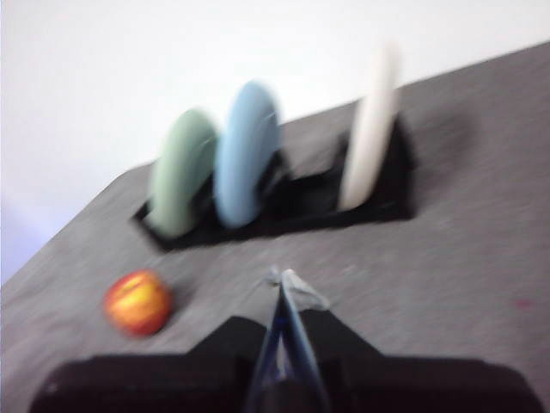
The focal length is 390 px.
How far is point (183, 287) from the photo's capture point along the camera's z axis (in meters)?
0.518

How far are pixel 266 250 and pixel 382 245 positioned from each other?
155 millimetres

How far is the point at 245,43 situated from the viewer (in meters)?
0.769

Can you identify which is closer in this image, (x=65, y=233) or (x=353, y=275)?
(x=353, y=275)

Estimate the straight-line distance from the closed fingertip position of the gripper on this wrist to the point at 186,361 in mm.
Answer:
78

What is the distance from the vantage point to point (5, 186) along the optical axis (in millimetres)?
1273

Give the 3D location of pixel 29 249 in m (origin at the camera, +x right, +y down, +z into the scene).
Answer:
(-0.853, 0.148, 1.317)

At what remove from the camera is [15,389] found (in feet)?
1.641

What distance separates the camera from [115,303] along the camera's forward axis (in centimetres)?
44.1

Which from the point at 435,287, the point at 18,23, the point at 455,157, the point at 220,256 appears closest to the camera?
the point at 435,287

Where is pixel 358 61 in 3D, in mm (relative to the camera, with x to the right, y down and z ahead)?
(143, -268, 725)

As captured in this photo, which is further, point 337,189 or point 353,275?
point 337,189

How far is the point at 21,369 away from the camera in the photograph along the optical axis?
530 millimetres

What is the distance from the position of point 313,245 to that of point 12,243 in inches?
48.63

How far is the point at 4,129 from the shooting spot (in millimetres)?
1107

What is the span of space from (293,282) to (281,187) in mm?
452

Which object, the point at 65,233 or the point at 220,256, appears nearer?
the point at 220,256

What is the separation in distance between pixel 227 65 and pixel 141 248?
411 mm

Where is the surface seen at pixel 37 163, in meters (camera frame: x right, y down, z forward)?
(-0.726, -0.126, 1.157)

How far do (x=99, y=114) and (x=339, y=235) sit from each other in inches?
31.27

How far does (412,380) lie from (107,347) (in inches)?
20.34

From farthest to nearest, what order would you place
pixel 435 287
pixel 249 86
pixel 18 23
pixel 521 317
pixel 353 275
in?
pixel 18 23, pixel 249 86, pixel 353 275, pixel 435 287, pixel 521 317

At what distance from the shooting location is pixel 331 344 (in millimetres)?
84

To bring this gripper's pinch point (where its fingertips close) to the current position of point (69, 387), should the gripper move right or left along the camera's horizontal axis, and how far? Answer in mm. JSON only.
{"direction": "left", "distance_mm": 29}

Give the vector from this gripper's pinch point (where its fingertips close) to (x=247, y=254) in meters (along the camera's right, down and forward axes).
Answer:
(-0.046, 0.039, 0.383)

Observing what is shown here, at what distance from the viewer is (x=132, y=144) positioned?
1.020 metres

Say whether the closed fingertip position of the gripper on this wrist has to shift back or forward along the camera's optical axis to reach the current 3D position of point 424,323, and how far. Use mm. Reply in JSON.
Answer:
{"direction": "forward", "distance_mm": 192}
